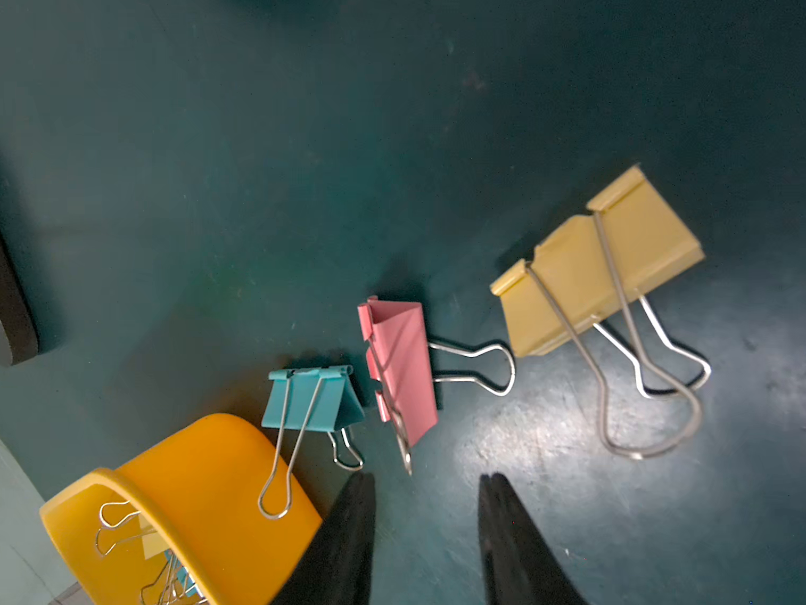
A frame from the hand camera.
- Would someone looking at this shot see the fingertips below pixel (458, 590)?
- no
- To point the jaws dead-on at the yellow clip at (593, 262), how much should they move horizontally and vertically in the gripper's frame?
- right: 45 millimeters and up: 52 millimeters
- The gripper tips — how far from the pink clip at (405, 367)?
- 47 millimeters
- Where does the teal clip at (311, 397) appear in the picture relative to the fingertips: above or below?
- above
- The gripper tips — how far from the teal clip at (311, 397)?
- 88 millimeters
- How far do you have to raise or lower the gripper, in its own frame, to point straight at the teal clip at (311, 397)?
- down: 28 millimeters
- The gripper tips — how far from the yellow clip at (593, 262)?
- 73 millimeters
